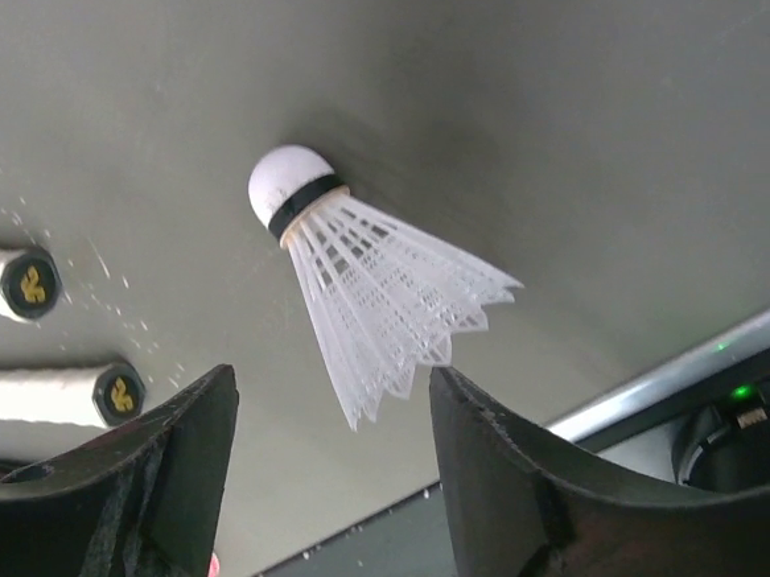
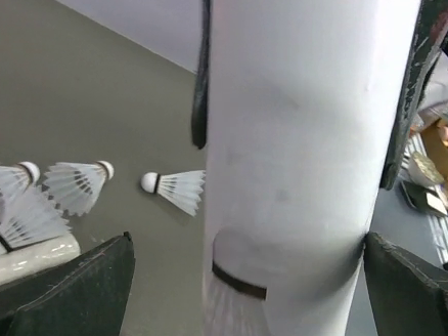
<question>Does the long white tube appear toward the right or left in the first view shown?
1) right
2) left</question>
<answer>2)</answer>
